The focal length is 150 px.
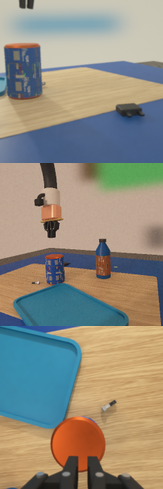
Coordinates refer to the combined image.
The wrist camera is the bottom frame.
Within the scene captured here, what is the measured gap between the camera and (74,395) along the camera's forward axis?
30.6 cm

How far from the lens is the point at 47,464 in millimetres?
301

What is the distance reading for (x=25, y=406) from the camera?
309mm

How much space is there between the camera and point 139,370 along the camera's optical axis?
0.986 feet

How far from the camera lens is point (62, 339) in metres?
0.305

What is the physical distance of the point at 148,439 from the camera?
0.291 meters

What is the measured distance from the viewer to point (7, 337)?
1.053 feet

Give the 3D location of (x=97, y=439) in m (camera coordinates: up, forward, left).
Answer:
(-0.042, 0.189, -0.021)

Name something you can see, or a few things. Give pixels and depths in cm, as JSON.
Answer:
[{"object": "tray", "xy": [9, 371], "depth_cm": 31.6}, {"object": "bolt", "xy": [108, 406], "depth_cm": 29.0}, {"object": "can", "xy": [77, 441], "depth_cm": 19.1}]

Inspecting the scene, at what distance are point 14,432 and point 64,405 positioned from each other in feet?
0.407

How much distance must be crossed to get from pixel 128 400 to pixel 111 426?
62 millimetres

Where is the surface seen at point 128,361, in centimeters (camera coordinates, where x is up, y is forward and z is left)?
(9.5, 30.3, -9.6)

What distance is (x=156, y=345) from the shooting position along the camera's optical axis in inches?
11.86
